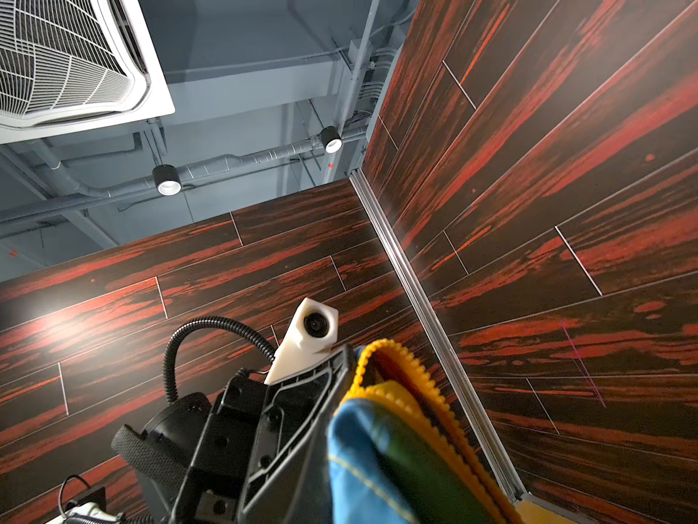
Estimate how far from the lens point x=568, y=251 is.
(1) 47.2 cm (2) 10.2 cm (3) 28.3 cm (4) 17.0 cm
(1)
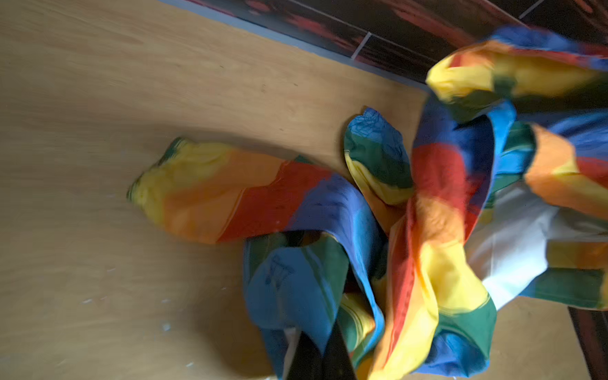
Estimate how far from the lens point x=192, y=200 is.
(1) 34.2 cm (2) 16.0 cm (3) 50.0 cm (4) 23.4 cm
(4)
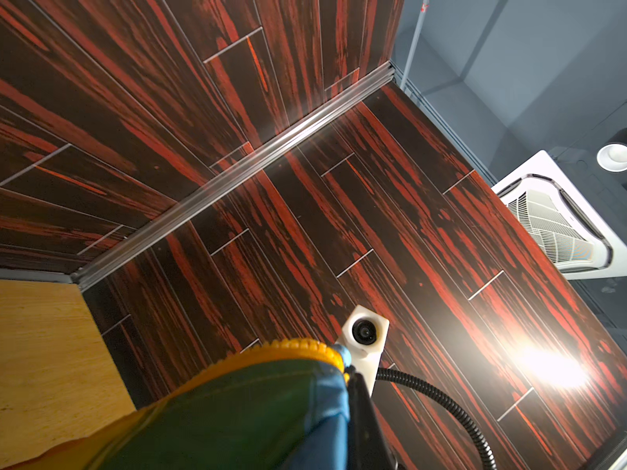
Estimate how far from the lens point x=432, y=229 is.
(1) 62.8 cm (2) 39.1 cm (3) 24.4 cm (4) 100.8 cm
(1)
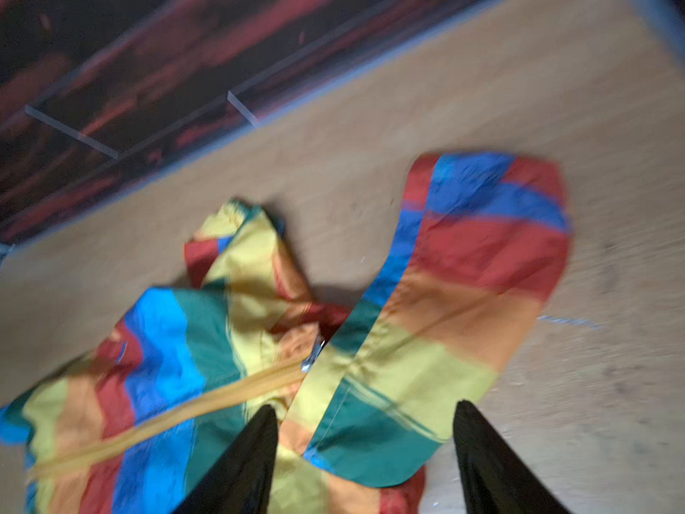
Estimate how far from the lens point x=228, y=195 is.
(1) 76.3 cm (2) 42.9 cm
(2)
